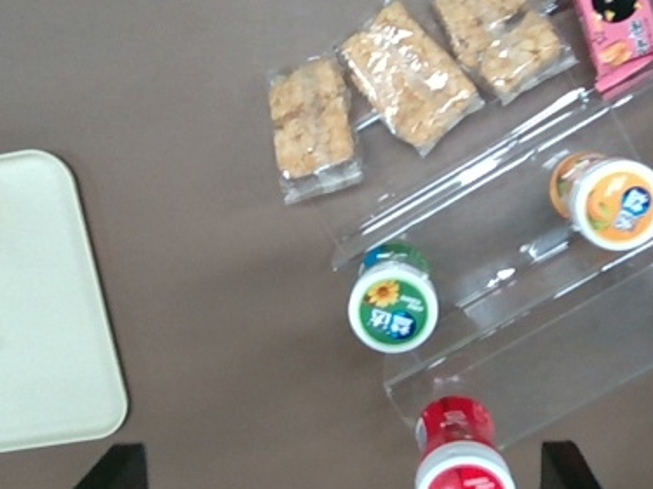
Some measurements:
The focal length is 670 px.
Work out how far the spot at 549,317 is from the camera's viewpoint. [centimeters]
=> about 57.9 centimeters
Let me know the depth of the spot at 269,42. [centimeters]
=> about 56.1 centimeters
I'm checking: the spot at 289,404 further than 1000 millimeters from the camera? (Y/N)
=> N
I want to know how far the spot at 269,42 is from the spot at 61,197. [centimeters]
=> about 22.7 centimeters
